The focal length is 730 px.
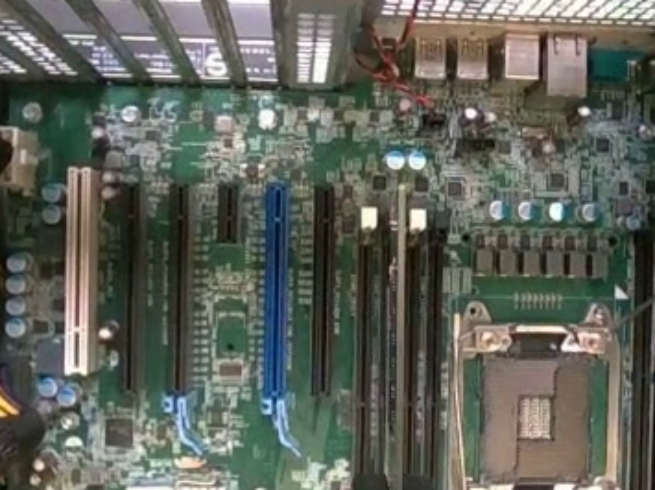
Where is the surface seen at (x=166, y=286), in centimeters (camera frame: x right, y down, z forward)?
(-6.9, 1.8, 31.4)

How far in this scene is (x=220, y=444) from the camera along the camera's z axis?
1.027ft

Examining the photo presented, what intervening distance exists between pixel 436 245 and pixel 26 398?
18.4 centimetres

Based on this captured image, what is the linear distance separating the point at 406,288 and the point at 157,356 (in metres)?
0.11

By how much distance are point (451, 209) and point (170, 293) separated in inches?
4.99

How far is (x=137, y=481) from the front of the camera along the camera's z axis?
1.021 feet

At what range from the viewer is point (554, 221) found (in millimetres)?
316

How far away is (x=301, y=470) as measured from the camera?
1.030 ft

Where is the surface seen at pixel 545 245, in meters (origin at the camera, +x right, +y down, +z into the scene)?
(0.097, 0.001, 0.321)

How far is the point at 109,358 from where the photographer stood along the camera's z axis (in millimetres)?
312

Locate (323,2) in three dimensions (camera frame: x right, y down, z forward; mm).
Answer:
(-1, -71, 217)

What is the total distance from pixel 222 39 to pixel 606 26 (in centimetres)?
15.2

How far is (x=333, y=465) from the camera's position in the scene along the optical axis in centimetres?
31.5

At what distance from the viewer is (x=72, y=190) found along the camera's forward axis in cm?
30.0

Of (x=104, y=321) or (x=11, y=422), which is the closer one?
(x=11, y=422)

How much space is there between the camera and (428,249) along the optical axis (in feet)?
1.04

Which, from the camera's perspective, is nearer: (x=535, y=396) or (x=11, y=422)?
(x=11, y=422)

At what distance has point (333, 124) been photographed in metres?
0.32

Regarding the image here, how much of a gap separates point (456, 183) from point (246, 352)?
0.12 m

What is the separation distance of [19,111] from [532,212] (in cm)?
22.5

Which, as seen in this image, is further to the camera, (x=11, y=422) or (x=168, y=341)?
(x=168, y=341)
